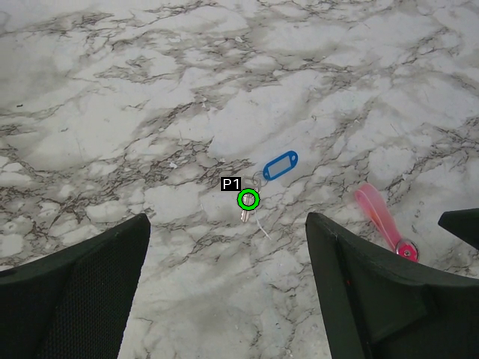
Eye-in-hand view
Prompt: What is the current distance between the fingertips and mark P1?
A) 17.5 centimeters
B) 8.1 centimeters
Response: A)

